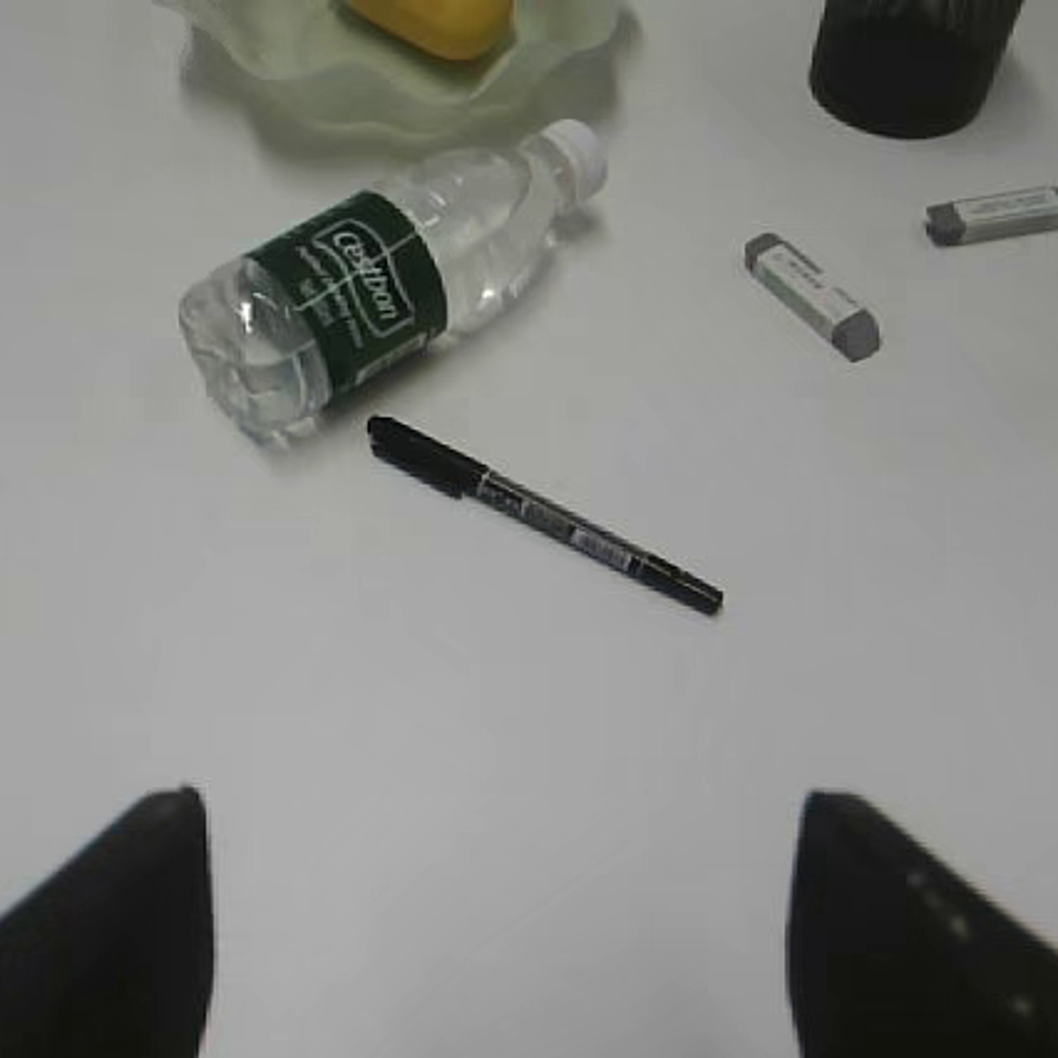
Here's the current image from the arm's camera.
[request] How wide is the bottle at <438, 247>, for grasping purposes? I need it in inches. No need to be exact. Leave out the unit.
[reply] 2
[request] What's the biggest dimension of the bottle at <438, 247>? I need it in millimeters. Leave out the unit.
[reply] 177
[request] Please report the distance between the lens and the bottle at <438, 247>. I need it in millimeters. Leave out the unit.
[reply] 433
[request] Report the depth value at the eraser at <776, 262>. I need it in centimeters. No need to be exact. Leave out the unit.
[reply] 48
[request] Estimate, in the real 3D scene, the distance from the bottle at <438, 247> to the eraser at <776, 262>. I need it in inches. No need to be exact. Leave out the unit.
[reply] 5
